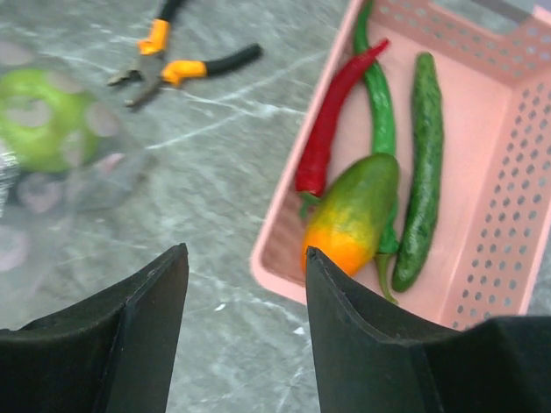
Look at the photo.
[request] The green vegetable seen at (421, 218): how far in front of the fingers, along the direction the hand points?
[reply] about 0.130 meters
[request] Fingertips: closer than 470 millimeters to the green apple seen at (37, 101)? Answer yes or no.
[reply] yes
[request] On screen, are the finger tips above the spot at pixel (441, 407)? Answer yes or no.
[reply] yes
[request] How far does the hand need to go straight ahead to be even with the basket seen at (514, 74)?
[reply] about 0.264 meters
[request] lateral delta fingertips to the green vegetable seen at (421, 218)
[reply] right by 0.150 meters
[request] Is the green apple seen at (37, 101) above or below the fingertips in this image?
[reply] above
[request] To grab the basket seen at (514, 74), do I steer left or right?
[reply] right
